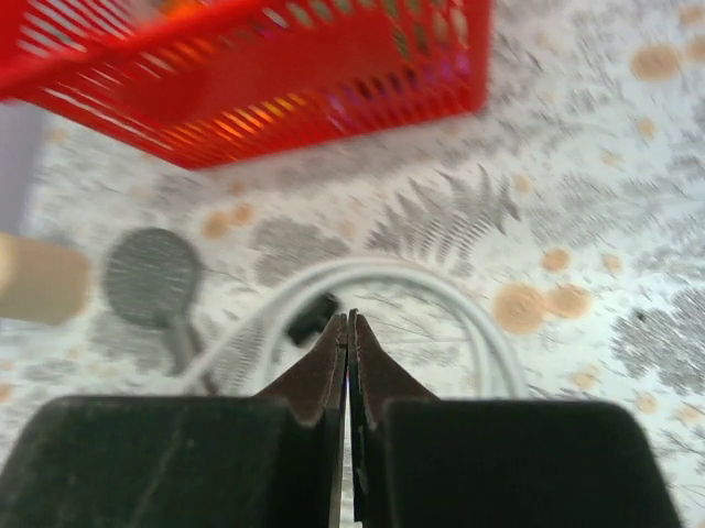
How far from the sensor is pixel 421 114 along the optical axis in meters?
0.444

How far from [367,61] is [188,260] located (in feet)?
1.004

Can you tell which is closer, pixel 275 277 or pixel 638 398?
pixel 638 398

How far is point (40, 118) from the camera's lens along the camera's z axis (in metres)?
0.751

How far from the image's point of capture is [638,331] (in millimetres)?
356

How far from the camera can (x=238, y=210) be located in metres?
0.532

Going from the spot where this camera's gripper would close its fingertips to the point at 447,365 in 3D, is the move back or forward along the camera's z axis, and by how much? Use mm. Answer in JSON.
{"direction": "forward", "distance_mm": 254}

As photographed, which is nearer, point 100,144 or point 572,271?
point 572,271

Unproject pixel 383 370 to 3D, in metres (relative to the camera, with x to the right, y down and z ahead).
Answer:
(0.007, 0.022, 0.094)

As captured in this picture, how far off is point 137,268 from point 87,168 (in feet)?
0.828

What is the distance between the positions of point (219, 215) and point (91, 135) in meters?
0.308

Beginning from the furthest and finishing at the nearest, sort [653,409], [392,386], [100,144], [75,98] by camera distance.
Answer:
1. [100,144]
2. [75,98]
3. [653,409]
4. [392,386]

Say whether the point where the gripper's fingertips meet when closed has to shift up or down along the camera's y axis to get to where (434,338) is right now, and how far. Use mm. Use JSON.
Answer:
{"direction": "down", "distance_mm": 47}

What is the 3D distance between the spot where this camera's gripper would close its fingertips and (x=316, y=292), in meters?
0.320

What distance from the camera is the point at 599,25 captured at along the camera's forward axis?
42.6 centimetres

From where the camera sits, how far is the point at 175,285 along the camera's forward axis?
507 mm

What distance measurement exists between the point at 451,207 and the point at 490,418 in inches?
16.56

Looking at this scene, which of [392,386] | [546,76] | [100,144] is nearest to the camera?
[392,386]

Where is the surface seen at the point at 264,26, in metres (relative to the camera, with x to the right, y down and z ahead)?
(-0.063, -0.172, 0.305)

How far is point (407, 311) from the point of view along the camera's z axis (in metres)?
0.429

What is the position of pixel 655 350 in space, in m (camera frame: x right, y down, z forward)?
(0.247, 0.066, 0.349)

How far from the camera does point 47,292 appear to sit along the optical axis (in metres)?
0.543

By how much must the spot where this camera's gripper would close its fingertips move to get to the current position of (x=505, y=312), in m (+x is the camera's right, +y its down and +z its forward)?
(0.141, 0.021, 0.247)

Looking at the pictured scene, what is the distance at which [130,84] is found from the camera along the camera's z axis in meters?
0.365

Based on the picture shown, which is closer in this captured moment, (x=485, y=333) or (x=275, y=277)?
(x=485, y=333)

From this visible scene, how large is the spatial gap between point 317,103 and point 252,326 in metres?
0.248
